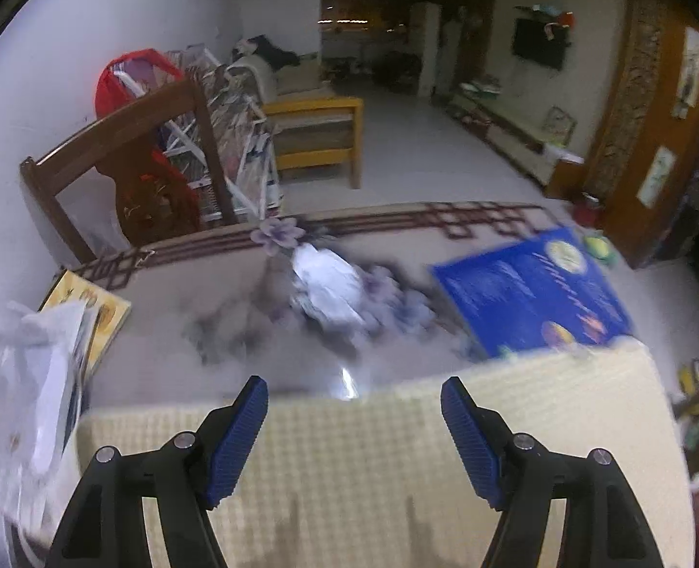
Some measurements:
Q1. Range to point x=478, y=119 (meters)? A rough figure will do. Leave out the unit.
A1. 2.6

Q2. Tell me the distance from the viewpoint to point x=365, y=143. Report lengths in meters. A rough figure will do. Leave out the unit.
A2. 2.3

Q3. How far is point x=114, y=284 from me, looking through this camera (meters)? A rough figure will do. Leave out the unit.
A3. 0.3

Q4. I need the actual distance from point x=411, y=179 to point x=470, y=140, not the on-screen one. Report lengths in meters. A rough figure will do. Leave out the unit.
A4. 1.2

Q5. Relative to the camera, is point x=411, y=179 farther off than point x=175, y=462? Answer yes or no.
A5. Yes

